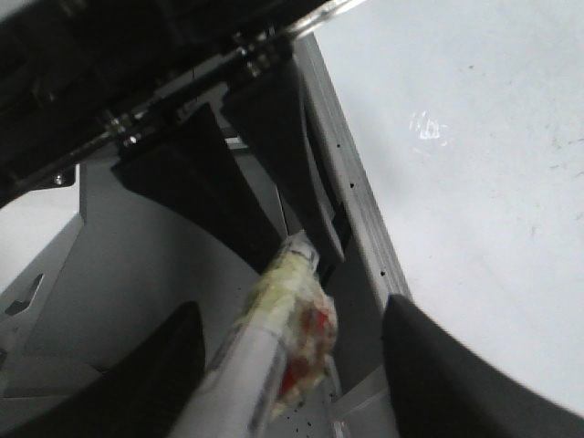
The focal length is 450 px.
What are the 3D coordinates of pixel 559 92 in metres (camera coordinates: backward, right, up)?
(-0.231, 0.136, 0.060)

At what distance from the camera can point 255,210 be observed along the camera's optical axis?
0.160m

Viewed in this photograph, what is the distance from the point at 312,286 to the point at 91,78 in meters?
0.078

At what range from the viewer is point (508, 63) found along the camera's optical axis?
0.825ft

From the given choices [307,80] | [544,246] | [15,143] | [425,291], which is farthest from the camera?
[307,80]

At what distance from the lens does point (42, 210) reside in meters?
0.373

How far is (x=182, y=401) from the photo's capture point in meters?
0.090

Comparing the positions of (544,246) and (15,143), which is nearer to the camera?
(15,143)

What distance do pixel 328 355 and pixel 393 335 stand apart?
2.4 cm

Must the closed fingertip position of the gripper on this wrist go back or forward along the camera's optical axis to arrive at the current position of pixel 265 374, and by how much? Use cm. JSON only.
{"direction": "back", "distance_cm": 3.4}

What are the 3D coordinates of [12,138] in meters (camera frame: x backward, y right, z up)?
(-0.118, -0.074, 0.019)

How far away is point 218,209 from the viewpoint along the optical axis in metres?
0.145

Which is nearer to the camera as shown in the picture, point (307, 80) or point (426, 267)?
point (426, 267)

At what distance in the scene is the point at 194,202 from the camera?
0.469ft

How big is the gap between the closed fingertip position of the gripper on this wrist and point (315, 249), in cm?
3.9

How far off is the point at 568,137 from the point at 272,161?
0.168 meters

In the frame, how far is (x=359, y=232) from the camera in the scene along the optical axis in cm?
26.9

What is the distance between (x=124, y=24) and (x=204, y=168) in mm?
49

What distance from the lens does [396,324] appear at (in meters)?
0.101

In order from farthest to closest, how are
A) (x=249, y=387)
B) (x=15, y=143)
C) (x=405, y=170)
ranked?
(x=405, y=170) > (x=15, y=143) > (x=249, y=387)

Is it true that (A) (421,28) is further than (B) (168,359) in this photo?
Yes

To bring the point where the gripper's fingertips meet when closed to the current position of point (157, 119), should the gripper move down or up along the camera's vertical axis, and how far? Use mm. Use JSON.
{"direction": "up", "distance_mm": 59}

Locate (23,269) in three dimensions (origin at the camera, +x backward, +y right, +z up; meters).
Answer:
(-0.370, -0.224, -0.049)

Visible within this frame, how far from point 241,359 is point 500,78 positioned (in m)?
0.232

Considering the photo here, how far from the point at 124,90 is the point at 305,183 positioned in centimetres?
5.8

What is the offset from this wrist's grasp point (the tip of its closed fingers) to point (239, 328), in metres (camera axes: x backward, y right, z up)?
(0.019, -0.013, 0.006)

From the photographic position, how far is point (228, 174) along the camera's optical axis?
14.7 centimetres
